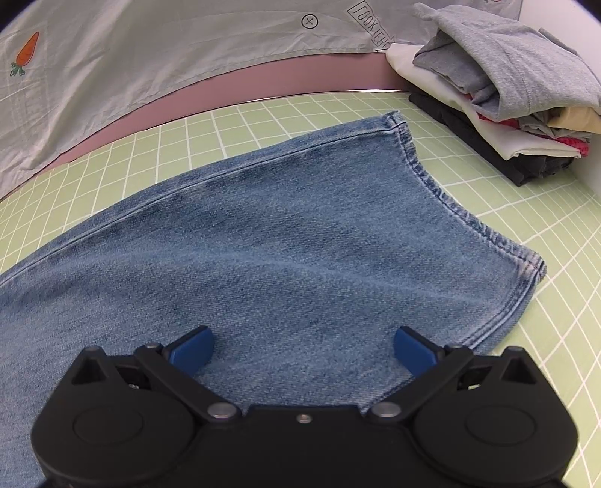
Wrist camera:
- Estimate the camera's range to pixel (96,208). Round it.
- 23 cm
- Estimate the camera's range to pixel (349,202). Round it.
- 21 cm
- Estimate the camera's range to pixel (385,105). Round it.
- 38 cm
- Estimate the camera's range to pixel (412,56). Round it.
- 35 cm
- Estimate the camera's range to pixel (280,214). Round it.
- 19 cm
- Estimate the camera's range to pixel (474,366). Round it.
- 7 cm
